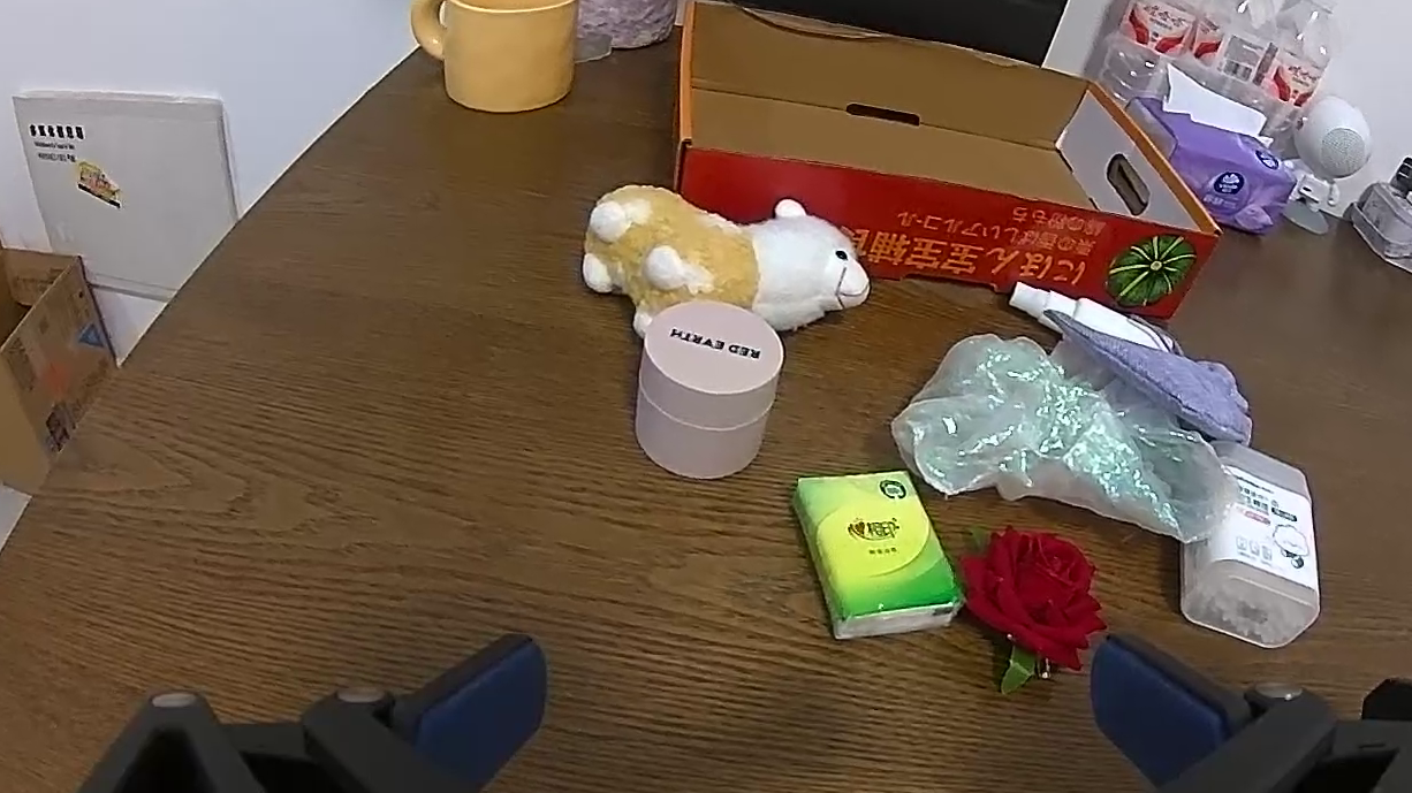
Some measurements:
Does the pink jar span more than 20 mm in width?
yes
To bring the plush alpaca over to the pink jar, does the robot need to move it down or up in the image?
down
